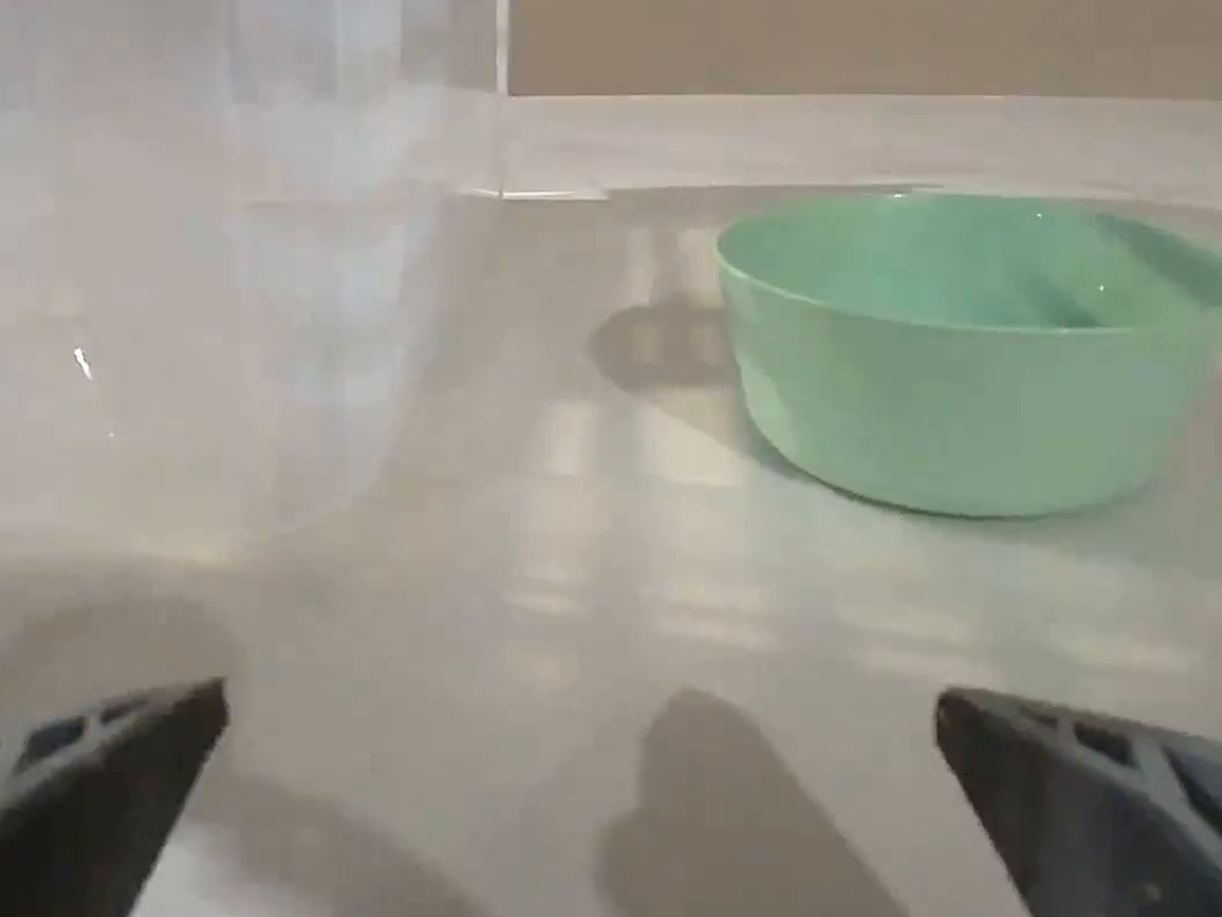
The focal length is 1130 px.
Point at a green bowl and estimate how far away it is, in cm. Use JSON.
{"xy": [979, 357], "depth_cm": 20.6}
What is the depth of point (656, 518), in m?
0.238
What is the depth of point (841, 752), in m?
0.167
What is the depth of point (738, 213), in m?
0.511
